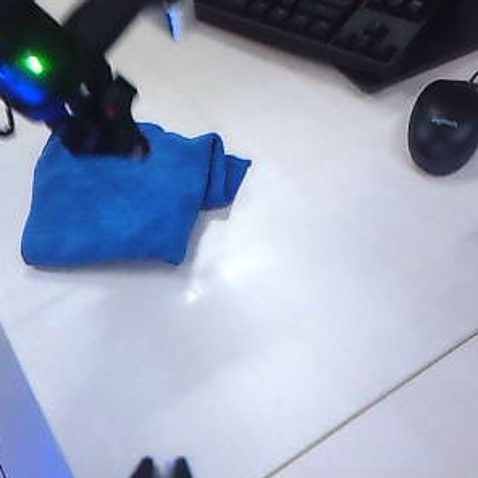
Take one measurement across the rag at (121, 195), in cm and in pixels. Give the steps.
True size ≈ 17.0 cm
Edges: (31, 198), (236, 192)
Apparent size = √((236 − 31)² + (198 − 192)²) = 205 px
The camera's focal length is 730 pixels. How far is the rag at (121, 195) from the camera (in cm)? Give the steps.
Depth = focal length × true size / apparent size = 730 × 17.0 / 205 = 60.5 cm
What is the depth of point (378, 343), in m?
0.50
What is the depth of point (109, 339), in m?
0.53
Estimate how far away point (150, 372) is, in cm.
51.0
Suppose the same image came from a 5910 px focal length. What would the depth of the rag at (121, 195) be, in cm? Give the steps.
Depth = focal length × true size / apparent size = 5910 × 17.0 / 205 = 490.1 cm
